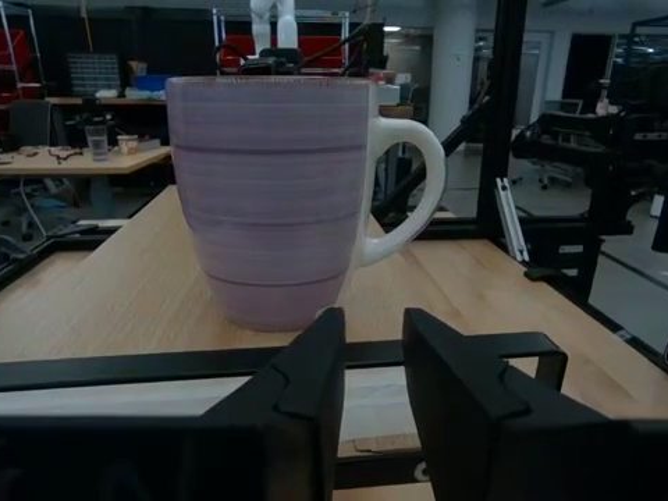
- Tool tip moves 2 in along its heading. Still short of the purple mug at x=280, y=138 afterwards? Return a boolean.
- True
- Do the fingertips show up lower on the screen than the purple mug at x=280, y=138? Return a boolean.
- True.
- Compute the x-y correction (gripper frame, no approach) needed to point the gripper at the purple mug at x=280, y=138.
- Go 0.032 m to the left and 0.039 m up.
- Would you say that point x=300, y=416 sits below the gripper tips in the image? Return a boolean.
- True.
